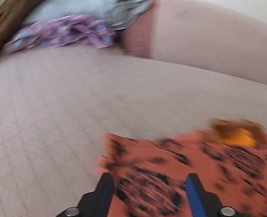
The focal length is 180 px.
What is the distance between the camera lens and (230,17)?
1.783 feet

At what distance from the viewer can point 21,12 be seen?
0.474 metres

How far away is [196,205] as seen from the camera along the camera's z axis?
0.084m

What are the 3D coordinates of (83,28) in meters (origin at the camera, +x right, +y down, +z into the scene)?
(-0.163, -0.257, 0.521)

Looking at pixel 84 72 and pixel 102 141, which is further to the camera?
pixel 84 72

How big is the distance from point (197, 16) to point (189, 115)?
412 mm

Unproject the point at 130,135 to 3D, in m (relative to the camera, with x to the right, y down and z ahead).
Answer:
(-0.005, 0.042, 0.275)

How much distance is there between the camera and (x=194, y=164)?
211 millimetres

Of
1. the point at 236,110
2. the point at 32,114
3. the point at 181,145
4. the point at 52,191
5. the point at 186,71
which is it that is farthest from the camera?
the point at 186,71

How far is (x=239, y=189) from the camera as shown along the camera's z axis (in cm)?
18.1

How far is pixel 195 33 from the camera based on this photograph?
54.9 cm

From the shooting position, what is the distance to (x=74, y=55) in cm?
49.2

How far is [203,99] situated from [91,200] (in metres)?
0.366

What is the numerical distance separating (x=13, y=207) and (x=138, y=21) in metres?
0.591

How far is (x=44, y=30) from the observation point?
0.503 meters

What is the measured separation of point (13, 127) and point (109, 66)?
0.287 m

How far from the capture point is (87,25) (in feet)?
1.696

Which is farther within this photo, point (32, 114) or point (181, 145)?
point (32, 114)

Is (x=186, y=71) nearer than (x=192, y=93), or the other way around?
(x=192, y=93)

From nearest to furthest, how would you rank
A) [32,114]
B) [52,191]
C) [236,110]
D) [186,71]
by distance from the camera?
[52,191] < [32,114] < [236,110] < [186,71]

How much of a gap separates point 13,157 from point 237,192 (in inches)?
12.22

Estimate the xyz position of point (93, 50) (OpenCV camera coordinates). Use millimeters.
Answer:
(-125, -183, 536)

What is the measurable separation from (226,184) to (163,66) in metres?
0.389
